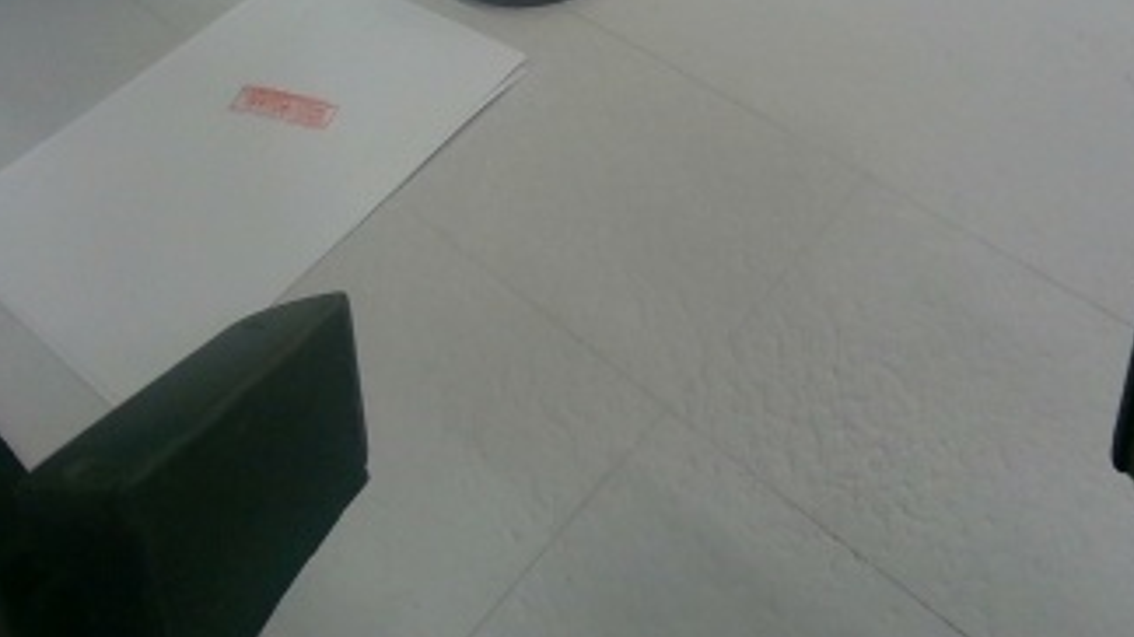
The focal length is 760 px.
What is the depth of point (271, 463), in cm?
7.2
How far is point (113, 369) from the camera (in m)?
0.194
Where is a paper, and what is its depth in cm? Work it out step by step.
Location: (155, 222)
Opposite edges: (21, 317), (442, 21)
Size in pixels = sqrt((442 - 21)**2 + (317 - 21)**2) = 515 px
True size ~ 14.9 cm
Distance = focal length * true size / size in pixels = 760 * 14.9 / 515 = 22.0 cm
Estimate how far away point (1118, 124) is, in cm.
23.1
